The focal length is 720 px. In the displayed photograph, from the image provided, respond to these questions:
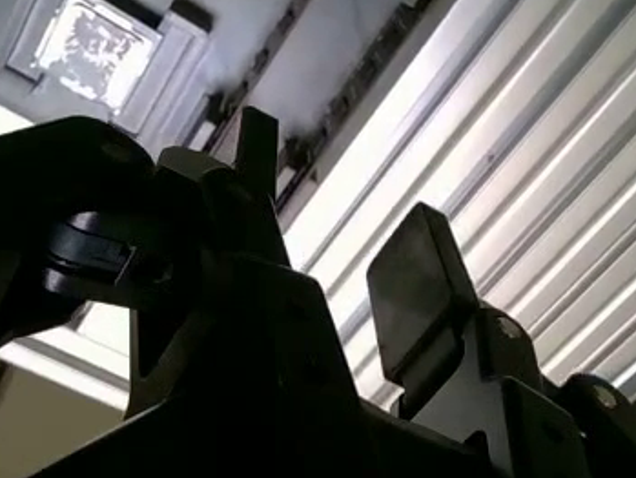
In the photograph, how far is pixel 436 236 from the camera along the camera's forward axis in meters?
0.143

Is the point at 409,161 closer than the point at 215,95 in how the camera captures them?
No

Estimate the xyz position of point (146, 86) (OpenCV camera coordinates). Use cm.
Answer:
(-6.5, -5.8, 27.2)

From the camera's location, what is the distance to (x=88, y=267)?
9.9cm

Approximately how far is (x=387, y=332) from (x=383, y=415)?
0.166 ft

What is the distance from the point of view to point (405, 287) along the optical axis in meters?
0.142

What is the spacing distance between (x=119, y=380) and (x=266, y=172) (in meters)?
0.278

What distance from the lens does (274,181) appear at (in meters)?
0.125

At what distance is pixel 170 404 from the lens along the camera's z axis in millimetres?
80

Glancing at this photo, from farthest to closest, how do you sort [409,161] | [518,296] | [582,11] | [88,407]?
[88,407] > [518,296] > [409,161] > [582,11]

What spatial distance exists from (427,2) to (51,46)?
0.449 feet

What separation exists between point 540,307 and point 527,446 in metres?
0.280

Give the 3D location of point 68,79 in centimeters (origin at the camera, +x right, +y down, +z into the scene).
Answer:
(-9.4, -6.0, 26.6)

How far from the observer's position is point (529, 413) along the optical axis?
93 mm

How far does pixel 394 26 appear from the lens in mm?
269

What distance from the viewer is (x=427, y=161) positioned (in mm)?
310

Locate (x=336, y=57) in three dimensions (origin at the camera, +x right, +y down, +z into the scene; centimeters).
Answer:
(0.7, -7.0, 27.8)

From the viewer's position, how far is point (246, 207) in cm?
11.1

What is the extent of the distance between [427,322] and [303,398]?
2.26 inches

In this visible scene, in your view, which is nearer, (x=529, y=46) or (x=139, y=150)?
(x=139, y=150)

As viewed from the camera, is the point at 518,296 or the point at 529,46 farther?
the point at 518,296

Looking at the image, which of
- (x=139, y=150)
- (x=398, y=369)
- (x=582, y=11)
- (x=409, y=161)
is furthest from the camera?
(x=409, y=161)

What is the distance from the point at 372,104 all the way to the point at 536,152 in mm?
76
